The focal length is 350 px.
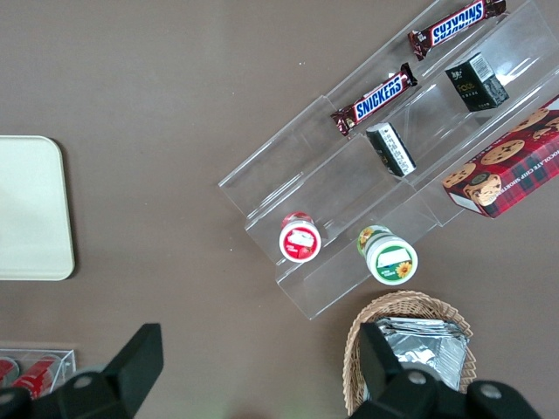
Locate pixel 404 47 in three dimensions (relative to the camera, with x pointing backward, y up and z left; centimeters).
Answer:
(-55.2, 25.3, -19.0)

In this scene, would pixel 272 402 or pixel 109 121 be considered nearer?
pixel 109 121

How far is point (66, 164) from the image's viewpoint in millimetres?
588

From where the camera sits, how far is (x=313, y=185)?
58.8 cm

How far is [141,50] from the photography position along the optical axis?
55.2cm

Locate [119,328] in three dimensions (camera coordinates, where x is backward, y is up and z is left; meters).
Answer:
(-0.651, -0.228, 0.309)

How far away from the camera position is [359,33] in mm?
550

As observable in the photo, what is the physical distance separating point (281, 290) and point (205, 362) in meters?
0.21

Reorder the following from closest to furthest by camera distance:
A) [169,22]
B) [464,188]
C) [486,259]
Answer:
[464,188]
[169,22]
[486,259]

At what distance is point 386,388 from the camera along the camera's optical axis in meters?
0.10

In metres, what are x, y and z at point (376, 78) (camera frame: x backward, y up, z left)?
(-0.560, 0.208, -0.148)

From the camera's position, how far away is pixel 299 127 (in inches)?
22.56

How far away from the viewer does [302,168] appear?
58.7cm

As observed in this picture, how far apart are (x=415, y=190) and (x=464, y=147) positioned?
0.270 ft

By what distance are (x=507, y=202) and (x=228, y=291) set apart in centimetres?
45.9

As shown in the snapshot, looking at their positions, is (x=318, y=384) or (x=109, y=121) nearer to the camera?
(x=109, y=121)

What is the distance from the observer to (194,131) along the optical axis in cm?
57.7

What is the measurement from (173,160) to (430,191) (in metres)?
0.41

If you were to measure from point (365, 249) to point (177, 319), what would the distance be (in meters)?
0.41

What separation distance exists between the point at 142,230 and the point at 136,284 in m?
0.10

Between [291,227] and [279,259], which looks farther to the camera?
[279,259]

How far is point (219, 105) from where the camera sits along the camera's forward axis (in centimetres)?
57.0

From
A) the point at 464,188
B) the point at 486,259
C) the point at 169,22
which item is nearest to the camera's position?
the point at 464,188
